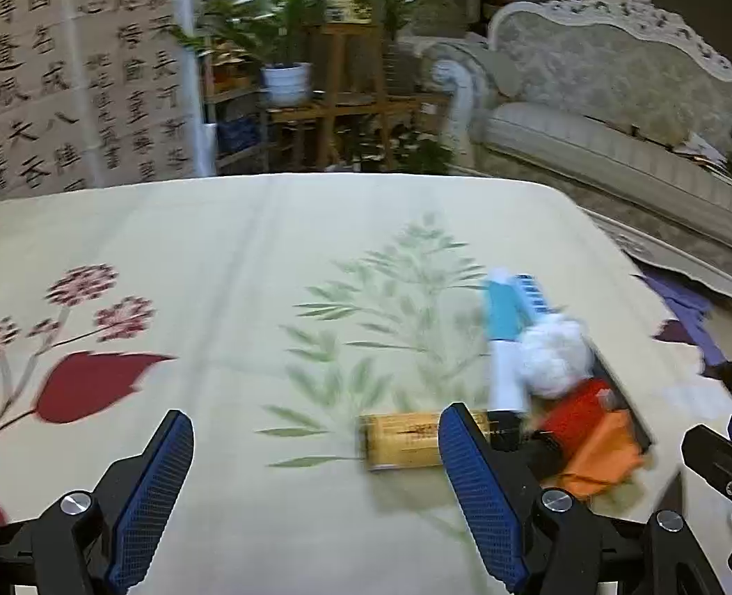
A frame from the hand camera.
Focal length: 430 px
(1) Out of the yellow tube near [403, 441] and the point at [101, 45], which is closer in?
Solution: The yellow tube near [403, 441]
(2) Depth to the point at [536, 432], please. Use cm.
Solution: 17.2 cm
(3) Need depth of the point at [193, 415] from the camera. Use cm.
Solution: 18.8 cm
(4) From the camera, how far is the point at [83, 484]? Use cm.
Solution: 14.8 cm
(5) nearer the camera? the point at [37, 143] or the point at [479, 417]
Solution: The point at [479, 417]
